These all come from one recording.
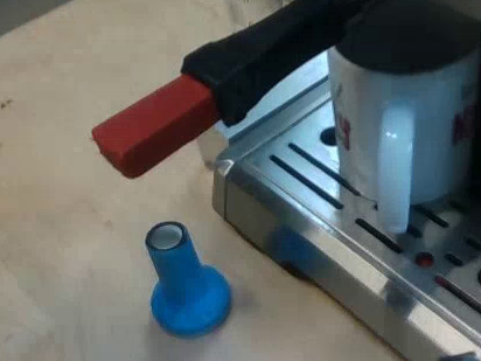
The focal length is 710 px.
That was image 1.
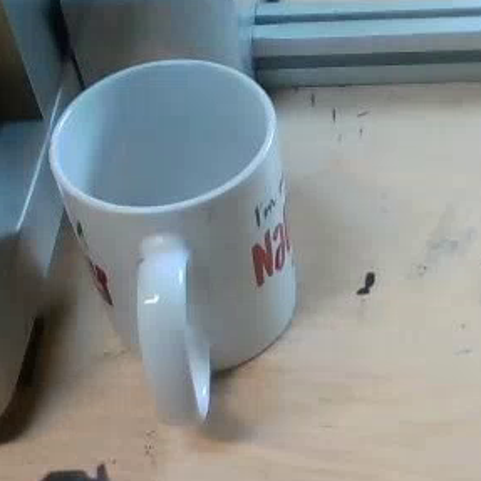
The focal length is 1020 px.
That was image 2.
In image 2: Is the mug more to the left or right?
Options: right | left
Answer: left
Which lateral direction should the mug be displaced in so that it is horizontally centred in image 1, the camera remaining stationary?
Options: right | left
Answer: left
